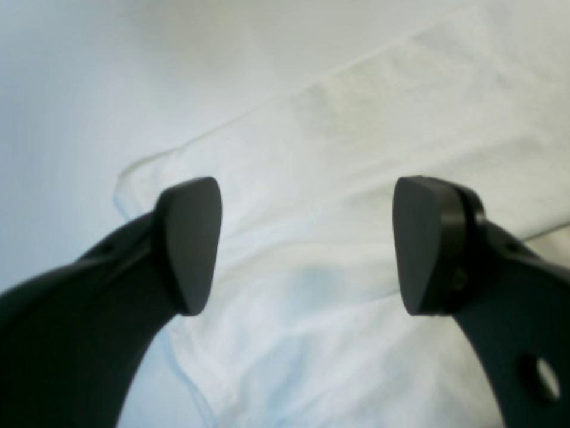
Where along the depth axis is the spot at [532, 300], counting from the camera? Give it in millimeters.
58 millimeters
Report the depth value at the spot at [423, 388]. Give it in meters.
0.169 meters
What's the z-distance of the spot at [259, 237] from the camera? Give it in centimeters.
19.6 centimeters
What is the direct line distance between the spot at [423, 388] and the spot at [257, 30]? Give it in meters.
0.231 meters
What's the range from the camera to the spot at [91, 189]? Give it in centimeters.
22.8 centimeters
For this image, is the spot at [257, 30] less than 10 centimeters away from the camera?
no
